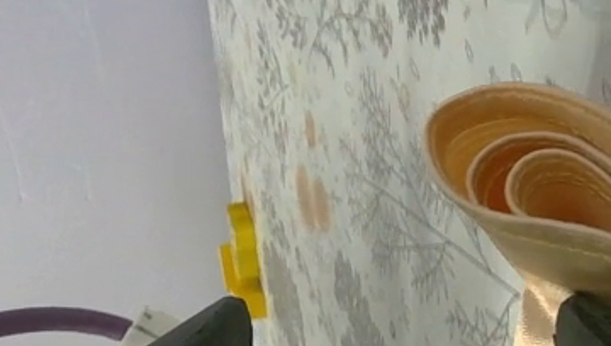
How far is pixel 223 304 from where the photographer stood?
0.443 ft

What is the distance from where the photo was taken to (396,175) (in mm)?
257

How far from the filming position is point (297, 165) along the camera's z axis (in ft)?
1.390

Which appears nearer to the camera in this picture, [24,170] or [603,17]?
[603,17]

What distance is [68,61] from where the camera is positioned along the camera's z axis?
785 millimetres

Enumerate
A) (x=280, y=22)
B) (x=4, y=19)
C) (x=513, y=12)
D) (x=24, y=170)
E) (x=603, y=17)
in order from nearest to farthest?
(x=603, y=17), (x=513, y=12), (x=280, y=22), (x=4, y=19), (x=24, y=170)

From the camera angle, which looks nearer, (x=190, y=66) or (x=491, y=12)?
(x=491, y=12)

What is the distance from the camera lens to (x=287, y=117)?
43.2cm

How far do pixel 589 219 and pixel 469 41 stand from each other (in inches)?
2.95

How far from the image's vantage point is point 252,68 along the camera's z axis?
537 mm

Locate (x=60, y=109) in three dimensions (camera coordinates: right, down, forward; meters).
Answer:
(-0.248, -0.064, 0.799)

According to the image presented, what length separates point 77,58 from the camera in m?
0.785

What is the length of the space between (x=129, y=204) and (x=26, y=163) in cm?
11.2

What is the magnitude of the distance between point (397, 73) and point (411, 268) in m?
0.068

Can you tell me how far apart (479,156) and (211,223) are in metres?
0.767

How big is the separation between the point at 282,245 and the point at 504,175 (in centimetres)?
40.1

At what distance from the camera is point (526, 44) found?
156 mm

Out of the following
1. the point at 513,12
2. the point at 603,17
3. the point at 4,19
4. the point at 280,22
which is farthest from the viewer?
the point at 4,19

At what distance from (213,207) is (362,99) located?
61.1 cm

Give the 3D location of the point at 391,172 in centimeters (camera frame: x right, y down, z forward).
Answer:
(3.1, 0.0, 26.2)

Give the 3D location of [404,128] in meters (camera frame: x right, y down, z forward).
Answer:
(0.033, -0.015, 0.241)

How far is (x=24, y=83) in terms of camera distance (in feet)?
2.568
